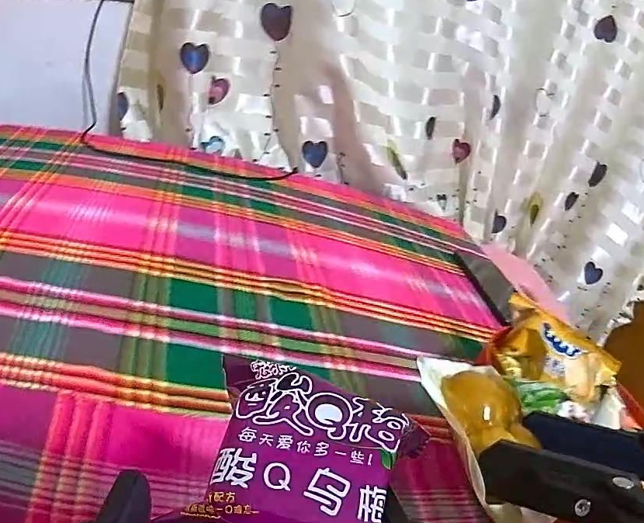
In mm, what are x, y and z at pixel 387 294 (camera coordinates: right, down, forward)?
(63, 30, 458)

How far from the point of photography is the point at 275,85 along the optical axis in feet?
2.415

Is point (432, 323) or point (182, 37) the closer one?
point (432, 323)

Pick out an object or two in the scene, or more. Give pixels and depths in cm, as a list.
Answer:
- glossy purple foil snack packet (305,474): 9.2 cm
- heart-print white curtain (483,33): 73.2 cm

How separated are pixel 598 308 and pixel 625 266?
0.391ft

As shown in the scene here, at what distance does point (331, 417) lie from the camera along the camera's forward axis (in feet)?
0.345

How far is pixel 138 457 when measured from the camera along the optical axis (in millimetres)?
204

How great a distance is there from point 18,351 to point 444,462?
273 mm

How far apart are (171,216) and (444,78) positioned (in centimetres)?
54.8

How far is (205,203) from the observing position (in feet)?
1.633

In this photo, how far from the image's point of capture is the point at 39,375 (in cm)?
22.1

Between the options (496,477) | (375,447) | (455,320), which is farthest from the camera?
(455,320)

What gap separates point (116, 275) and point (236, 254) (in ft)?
0.388

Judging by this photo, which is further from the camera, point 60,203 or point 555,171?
point 555,171

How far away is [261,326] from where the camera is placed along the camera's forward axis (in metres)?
0.337

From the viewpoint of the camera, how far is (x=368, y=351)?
14.18 inches

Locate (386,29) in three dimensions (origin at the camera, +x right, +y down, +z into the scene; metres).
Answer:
(0.113, -0.372, 0.696)

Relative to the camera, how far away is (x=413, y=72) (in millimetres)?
738
